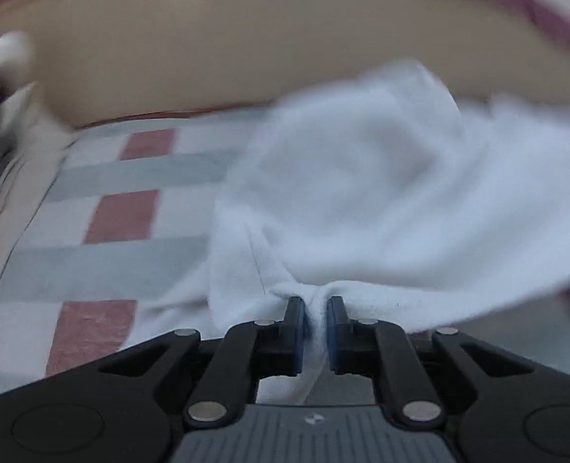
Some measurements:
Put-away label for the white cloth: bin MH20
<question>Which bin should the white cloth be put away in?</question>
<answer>The white cloth should go in bin MH20.</answer>
<question>Please report the distance between the lens and the checked sheet at (121, 221). Give it in centimetres.</question>
<answer>35.8</answer>
<question>Tell me the distance between the spot at (59, 247) and the checked sheet at (121, 221). Give it in centimetres.</question>
<answer>7.4</answer>
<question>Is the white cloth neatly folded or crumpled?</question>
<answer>It is crumpled, with loose folds and a pinched-up part.</answer>
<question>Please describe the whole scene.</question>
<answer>A black two-fingered gripper reaches in from the bottom of the view and pinches a piece of plain white cloth. The cloth is spread loosely over a checked surface with white, grey and dull red squares. Behind it is a blurry beige area, with a bit of purple at the top right.</answer>
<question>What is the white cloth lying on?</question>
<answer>It is lying on a surface with a checked pattern in white, grey and dull red.</answer>
